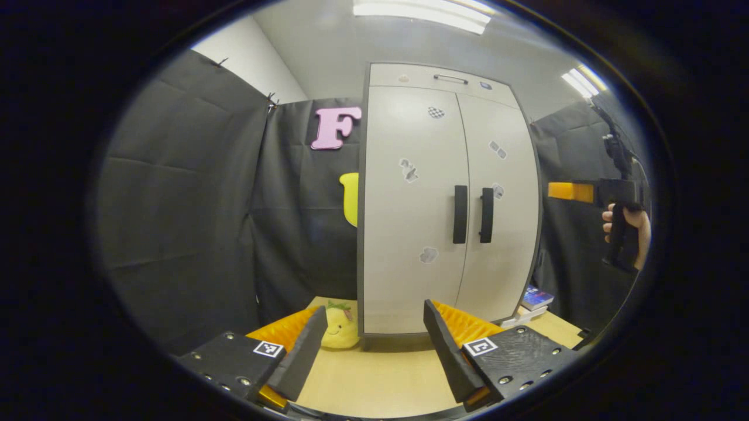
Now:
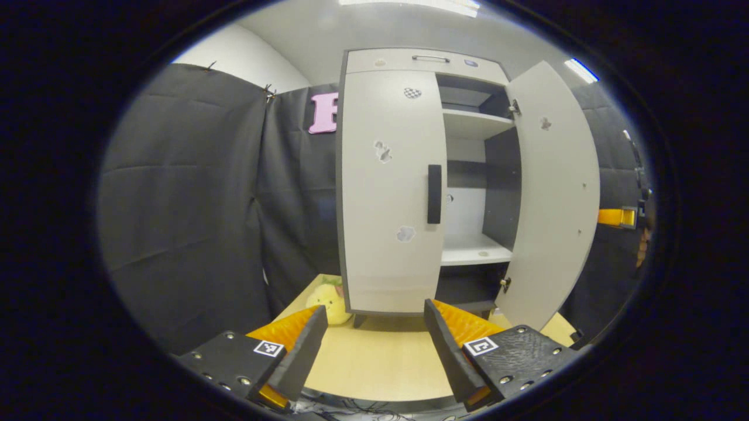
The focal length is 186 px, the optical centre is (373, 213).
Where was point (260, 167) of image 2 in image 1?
[257, 180]
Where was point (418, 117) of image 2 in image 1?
[442, 137]
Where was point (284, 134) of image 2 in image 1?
[285, 147]
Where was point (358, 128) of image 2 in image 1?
[384, 144]
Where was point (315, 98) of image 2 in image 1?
[319, 112]
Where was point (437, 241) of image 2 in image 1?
[459, 264]
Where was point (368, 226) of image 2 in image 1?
[391, 248]
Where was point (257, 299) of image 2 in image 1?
[248, 319]
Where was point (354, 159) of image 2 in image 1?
[378, 177]
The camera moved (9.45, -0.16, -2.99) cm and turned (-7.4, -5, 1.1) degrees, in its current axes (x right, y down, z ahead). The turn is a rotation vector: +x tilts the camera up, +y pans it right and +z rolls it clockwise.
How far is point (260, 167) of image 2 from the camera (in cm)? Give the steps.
Same point in image 1: (257, 180)
Lens distortion: too large to triangulate
Depth by eye: about 93.0 cm
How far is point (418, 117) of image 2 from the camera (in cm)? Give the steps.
Same point in image 1: (442, 137)
Lens distortion: too large to triangulate
Depth by eye: about 40.2 cm
